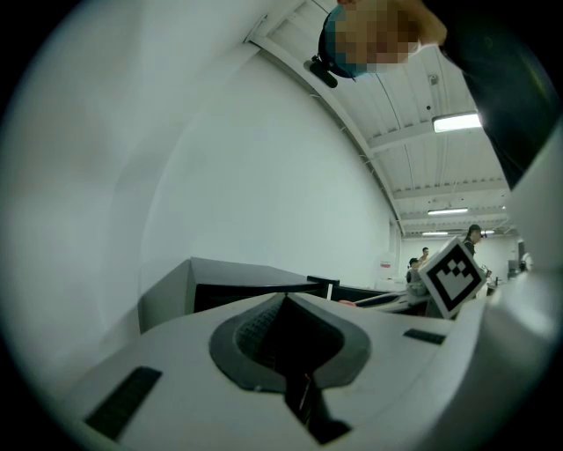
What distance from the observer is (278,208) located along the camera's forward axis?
75.1 centimetres

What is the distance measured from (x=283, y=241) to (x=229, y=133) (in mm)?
655

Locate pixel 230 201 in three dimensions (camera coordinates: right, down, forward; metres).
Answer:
(-0.234, -0.106, 0.566)

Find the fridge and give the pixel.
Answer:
(237, 290)

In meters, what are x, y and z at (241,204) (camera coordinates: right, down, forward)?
(-0.191, -0.094, 0.602)

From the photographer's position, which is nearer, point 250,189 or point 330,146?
point 250,189

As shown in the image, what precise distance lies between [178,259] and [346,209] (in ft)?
4.632

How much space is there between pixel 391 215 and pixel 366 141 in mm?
2466

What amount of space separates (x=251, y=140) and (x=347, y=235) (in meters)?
1.206

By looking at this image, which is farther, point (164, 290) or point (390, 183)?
point (390, 183)

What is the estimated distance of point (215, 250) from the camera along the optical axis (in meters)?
0.508

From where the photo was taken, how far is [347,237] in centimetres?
127.5

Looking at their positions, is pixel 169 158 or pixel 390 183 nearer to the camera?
pixel 169 158

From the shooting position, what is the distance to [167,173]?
0.388 metres

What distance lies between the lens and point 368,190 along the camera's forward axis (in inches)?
74.24

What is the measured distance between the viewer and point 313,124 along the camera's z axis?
1083 millimetres

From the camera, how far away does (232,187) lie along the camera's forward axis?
0.578 metres

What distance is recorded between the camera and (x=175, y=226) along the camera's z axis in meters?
0.410
